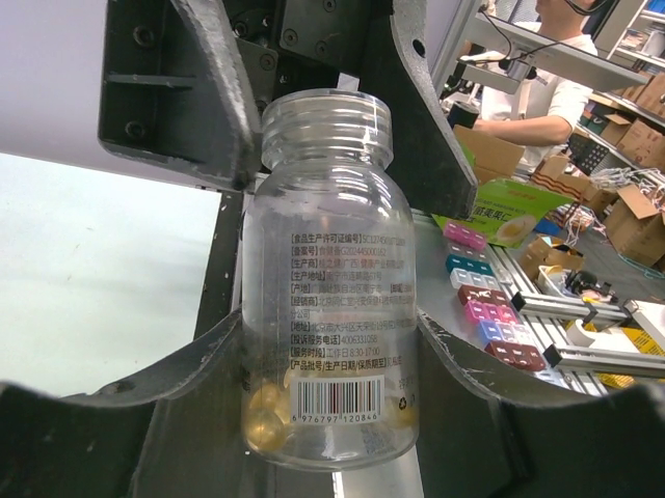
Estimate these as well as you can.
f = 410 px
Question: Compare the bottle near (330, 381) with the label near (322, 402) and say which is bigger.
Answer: the bottle

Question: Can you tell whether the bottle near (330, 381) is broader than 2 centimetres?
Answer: yes

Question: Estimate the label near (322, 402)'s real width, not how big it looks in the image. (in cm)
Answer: 1.1 centimetres

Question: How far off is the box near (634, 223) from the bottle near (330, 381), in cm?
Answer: 420.0 centimetres

